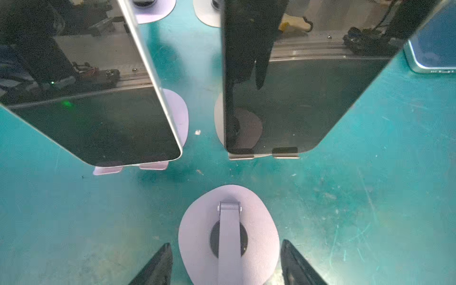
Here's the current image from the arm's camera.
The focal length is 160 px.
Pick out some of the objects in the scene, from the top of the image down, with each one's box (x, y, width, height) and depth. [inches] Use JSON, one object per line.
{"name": "purple metal tablet stand", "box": [93, 89, 96, 87], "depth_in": 6.6}
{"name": "purple metal tablet stand", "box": [178, 185, 102, 100], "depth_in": 4.8}

